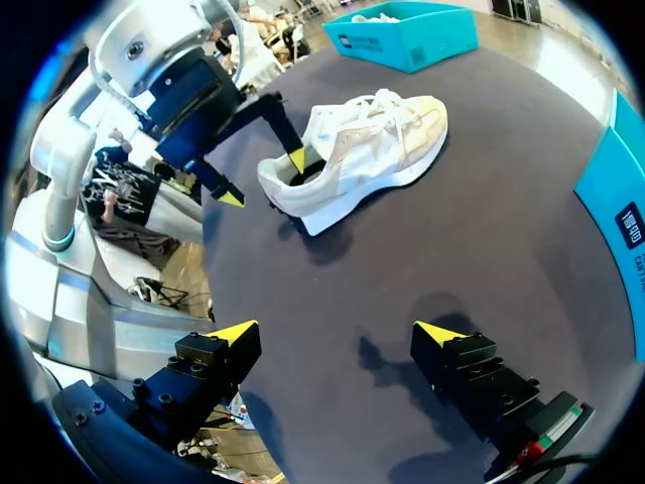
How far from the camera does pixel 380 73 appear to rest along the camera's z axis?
38.3cm

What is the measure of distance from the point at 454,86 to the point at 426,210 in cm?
30.6

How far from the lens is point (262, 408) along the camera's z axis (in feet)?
0.859

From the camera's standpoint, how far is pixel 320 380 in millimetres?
243

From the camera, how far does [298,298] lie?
0.293 meters

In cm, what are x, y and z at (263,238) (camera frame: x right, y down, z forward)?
(-13.0, -1.7, 36.1)

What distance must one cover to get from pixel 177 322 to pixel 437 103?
2.873ft

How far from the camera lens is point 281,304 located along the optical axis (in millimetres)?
304

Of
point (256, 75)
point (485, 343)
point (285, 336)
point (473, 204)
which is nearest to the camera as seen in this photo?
point (485, 343)

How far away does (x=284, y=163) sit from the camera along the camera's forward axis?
263 mm

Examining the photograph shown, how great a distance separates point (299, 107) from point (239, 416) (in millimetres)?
1233

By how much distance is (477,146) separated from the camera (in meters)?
0.239

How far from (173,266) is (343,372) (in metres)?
2.862

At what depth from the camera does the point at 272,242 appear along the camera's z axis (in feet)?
1.141

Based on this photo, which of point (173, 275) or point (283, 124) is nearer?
point (283, 124)

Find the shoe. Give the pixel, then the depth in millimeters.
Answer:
(362, 152), 220 millimeters

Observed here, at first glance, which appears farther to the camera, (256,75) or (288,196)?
(256,75)

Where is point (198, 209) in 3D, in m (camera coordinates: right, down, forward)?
(-1.103, -0.309, 1.407)
